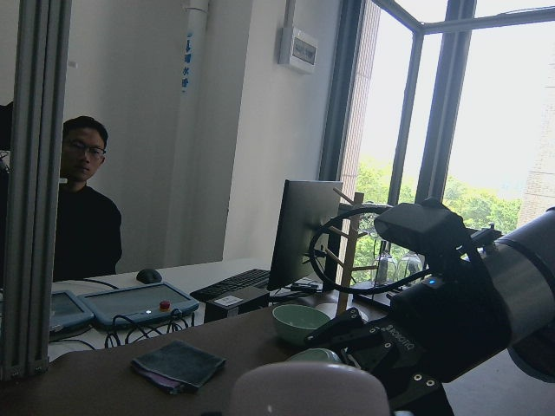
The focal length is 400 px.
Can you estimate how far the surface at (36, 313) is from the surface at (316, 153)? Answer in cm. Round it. 283 centimetres
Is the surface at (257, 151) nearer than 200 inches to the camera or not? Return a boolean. True
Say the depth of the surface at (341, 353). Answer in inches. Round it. 14 inches
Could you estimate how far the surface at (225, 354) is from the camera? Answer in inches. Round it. 31 inches
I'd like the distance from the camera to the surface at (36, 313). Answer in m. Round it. 0.63 metres
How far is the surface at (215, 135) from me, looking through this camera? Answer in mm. 2651 millimetres
